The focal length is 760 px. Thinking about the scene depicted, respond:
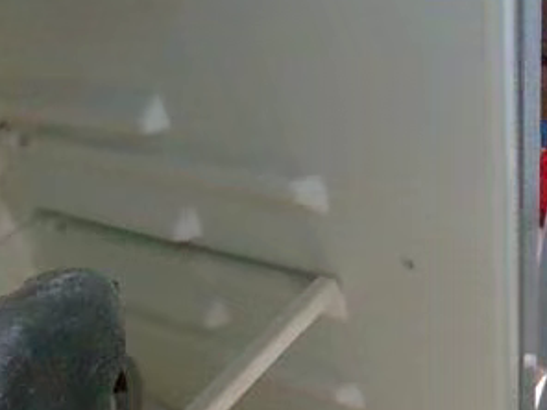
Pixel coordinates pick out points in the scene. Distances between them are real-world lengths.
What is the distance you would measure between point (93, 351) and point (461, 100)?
20.8cm

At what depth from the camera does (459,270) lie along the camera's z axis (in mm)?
314

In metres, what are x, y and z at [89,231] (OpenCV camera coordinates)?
(-0.111, 0.017, 0.457)

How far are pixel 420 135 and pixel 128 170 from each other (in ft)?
0.581

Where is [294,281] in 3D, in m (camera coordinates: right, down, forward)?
(0.011, 0.039, 0.375)

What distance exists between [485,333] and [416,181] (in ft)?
0.258

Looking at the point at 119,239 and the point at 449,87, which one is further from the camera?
the point at 119,239

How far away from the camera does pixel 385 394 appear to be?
38.5 centimetres

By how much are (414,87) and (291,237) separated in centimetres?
11.0

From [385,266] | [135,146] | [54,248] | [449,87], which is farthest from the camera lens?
[54,248]

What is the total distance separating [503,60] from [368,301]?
0.141 metres

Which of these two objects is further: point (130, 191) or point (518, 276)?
point (130, 191)

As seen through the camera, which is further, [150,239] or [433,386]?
[150,239]

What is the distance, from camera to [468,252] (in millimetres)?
306

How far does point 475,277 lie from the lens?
31.0 cm

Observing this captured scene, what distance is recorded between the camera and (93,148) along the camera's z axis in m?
0.411

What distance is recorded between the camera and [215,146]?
0.357 m

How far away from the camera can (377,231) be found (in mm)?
327

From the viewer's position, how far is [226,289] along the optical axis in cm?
40.9

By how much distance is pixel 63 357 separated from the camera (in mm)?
81

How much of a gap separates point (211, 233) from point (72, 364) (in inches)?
12.23

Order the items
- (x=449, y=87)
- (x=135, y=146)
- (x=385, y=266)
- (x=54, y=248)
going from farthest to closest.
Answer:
(x=54, y=248)
(x=135, y=146)
(x=385, y=266)
(x=449, y=87)

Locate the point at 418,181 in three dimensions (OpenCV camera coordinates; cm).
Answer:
(5.8, -0.9, 30.0)
